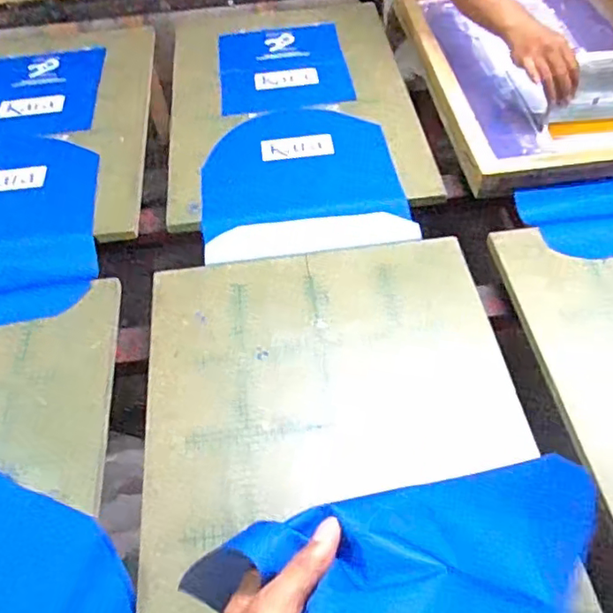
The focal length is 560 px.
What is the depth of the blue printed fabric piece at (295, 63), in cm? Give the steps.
Edge pixels: (218, 76), (346, 62)
Actual size ≈ 25.9 cm
Apparent size = sqrt((346 - 218)^2 + (76 - 62)^2) = 129 px
Depth = focal length * actual size / apparent size = 560 * 25.9 / 129 = 112.4 cm
